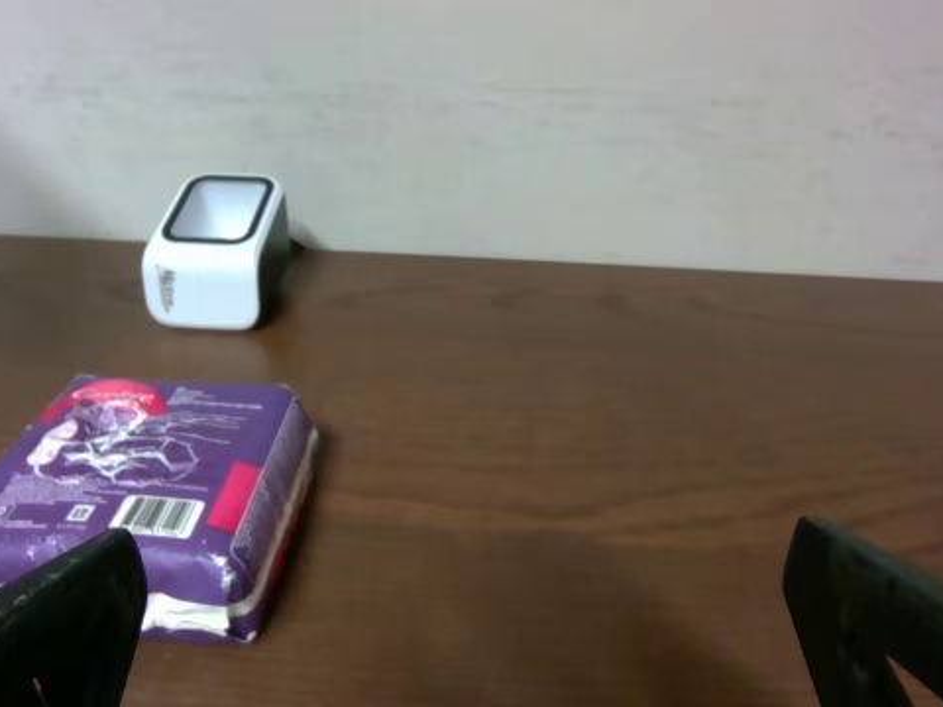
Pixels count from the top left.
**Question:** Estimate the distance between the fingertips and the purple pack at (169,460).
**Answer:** 8.3 inches

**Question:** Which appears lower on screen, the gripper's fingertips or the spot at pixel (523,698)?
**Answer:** The spot at pixel (523,698)

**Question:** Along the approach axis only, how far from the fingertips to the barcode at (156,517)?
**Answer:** 4.8 inches

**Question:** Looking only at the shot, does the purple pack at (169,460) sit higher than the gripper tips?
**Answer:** Yes

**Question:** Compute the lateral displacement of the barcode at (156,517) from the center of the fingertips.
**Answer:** Left 4.5 inches

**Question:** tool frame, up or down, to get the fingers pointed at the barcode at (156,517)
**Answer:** Down

